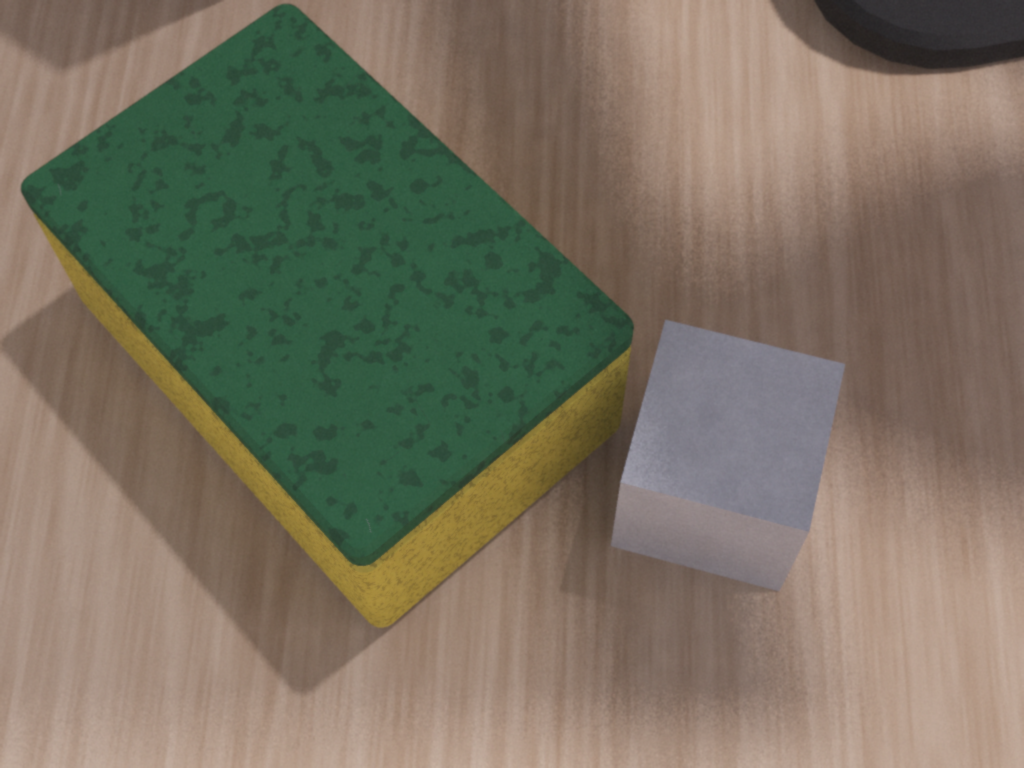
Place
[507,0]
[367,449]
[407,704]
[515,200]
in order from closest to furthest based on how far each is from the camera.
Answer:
[367,449] → [407,704] → [515,200] → [507,0]

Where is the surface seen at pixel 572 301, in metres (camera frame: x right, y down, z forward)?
(0.009, -0.013, 0.232)

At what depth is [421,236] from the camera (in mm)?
237

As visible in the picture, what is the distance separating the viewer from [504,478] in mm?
235

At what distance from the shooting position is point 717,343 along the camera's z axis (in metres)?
0.239

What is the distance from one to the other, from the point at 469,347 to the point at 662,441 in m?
0.034

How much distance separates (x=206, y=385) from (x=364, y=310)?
0.027m

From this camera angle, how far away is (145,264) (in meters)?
0.235

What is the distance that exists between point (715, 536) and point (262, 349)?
0.255 ft

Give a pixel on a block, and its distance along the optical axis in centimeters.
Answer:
[727,455], 23.1 centimeters

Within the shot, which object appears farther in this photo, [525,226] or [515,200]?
[515,200]

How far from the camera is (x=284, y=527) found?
255mm

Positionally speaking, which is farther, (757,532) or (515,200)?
(515,200)

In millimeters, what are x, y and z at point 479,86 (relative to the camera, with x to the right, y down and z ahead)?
(-7, -60, 298)

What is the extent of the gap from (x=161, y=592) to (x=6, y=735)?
3.3 cm

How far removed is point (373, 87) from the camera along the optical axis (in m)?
0.250

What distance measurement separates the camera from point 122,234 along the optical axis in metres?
0.238

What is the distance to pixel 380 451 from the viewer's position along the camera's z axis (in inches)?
8.71
